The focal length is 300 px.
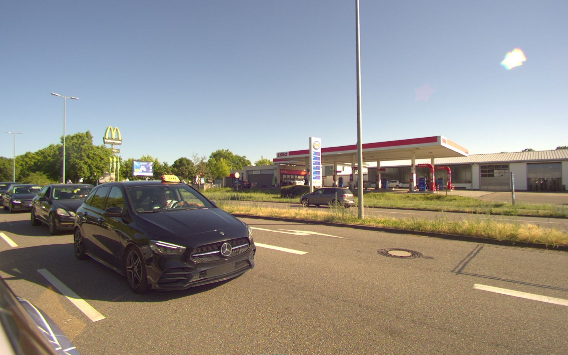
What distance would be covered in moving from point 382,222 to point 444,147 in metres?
29.2

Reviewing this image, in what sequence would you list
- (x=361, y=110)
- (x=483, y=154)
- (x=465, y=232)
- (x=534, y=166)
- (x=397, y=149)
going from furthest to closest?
1. (x=483, y=154)
2. (x=534, y=166)
3. (x=397, y=149)
4. (x=361, y=110)
5. (x=465, y=232)

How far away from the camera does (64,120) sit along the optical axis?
3002 cm

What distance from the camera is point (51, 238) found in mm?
8236

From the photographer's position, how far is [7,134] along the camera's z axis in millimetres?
50354

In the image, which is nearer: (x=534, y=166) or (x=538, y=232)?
(x=538, y=232)

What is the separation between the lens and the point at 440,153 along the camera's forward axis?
39491 millimetres

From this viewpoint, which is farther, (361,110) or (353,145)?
(353,145)

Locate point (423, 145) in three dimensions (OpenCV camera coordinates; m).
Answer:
(15.51, -3.28, 31.86)

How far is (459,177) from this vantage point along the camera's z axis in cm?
4992

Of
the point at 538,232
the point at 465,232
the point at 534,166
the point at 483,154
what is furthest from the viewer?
the point at 483,154

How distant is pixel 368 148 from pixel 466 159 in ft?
91.2

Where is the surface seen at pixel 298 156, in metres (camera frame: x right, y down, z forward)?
(2.81, -2.82, 43.06)

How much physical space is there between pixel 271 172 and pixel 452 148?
30765mm

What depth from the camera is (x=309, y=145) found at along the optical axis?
3124cm

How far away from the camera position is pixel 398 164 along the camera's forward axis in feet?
193

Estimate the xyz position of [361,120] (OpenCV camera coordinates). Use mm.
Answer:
(2765, -1823, 9933)

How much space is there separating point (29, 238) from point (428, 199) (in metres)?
28.8

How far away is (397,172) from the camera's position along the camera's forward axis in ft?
186

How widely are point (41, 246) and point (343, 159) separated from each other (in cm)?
4463

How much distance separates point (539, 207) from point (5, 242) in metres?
26.5

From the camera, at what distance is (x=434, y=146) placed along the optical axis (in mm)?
33050

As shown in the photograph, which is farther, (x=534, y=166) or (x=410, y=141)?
(x=534, y=166)
